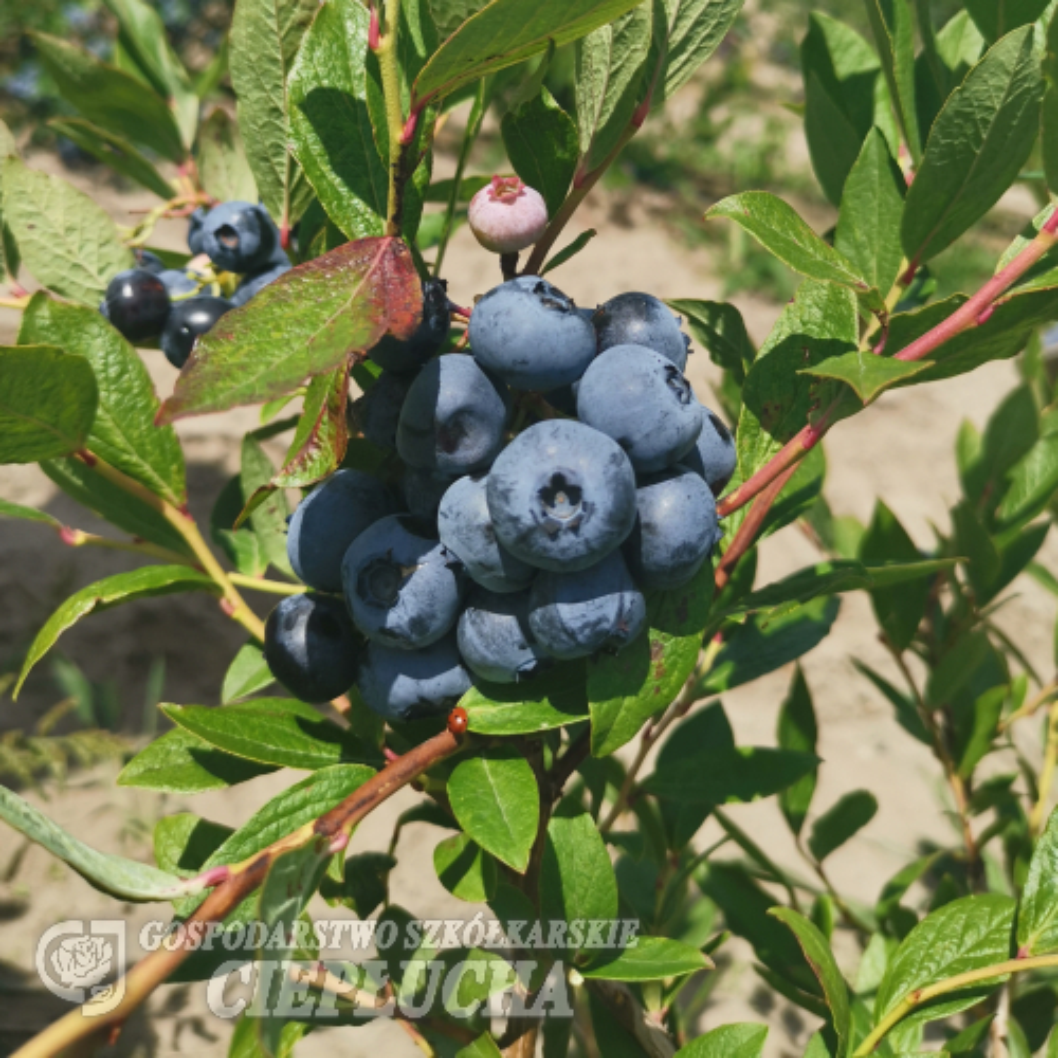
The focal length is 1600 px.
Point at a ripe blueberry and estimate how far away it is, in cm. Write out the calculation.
Location: (561, 496)
Endpoints: (551, 568), (572, 422)
Apparent size = sqrt((572 - 551)^2 + (568 - 422)^2) = 148 px
True size ≈ 1.8 cm
Depth = focal length * true size / apparent size = 1600 * 1.8 / 148 = 19.5 cm
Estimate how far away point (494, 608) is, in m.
0.21
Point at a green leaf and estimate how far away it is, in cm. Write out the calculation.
Location: (301, 326)
Endpoints: (161, 409), (411, 263)
Apparent size = sqrt((411 - 161)^2 + (409 - 263)^2) = 290 px
True size ≈ 3.3 cm
Depth = focal length * true size / apparent size = 1600 * 3.3 / 290 = 18.2 cm
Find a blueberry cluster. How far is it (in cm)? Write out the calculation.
Location: (502, 504)
Endpoints: (290, 690), (684, 335)
Apparent size = sqrt((684 - 290)^2 + (690 - 335)^2) = 530 px
True size ≈ 6.8 cm
Depth = focal length * true size / apparent size = 1600 * 6.8 / 530 = 20.5 cm
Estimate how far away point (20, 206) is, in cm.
28.4
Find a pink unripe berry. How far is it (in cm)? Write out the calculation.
Location: (506, 214)
Endpoints: (468, 216), (546, 212)
Apparent size = sqrt((546 - 468)^2 + (216 - 212)^2) = 78 px
True size ≈ 1.0 cm
Depth = focal length * true size / apparent size = 1600 * 1.0 / 78 = 20.5 cm
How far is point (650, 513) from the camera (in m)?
0.20
